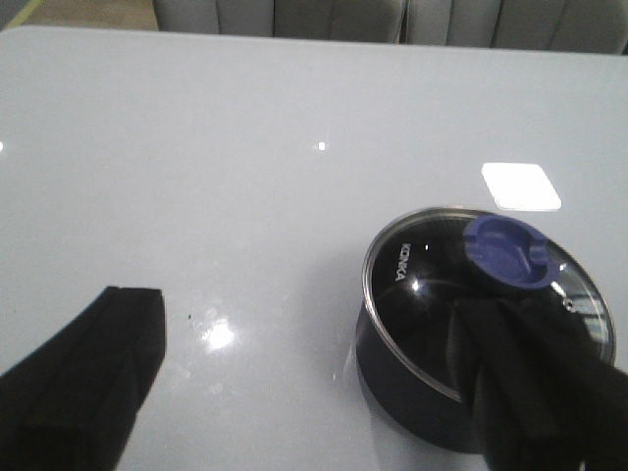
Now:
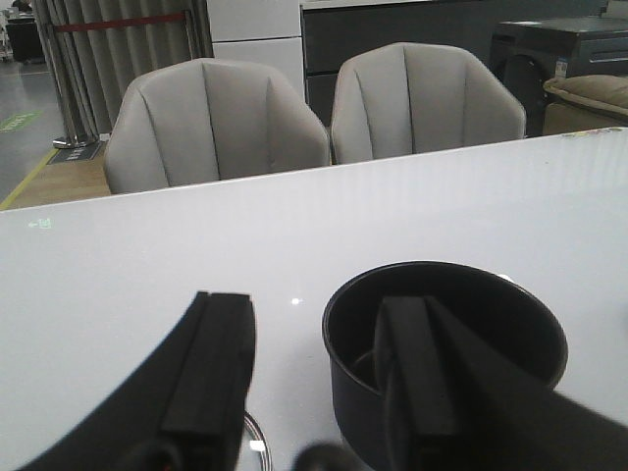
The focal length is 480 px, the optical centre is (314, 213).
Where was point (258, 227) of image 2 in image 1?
[309, 106]
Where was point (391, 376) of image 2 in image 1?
on the gripper
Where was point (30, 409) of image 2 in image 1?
[68, 267]
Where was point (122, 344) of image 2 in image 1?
[158, 217]
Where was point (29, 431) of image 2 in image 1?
[66, 290]
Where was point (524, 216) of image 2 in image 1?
[598, 157]
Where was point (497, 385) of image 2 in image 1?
on the gripper
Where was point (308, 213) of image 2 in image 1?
[364, 100]
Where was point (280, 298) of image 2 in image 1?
[319, 201]
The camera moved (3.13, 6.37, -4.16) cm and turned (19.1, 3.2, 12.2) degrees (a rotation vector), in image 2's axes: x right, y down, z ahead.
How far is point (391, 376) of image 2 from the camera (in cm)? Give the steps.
In image 1: it moves with the camera, so can't triangulate
Depth by eye ≈ 9.8 cm
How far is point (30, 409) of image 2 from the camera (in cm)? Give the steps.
In image 1: (68, 267)
Lens distortion: small
Without the rotation = (68, 267) rotated by (-19.1, -3.2, -12.2) degrees = (38, 511)
Parallax in y = 511 − 409 = 102 px
Pixels from centre = 511 − 213 = 298 px
Depth = (focal length × move down − pixels from centre × move ahead) ÷ parallax = (480 × 6.37 − 298 × (-4.16)) ÷ 102 = (3057.6 − (-1239.68)) ÷ 102 = 4297.28 ÷ 102 = 42.1 cm
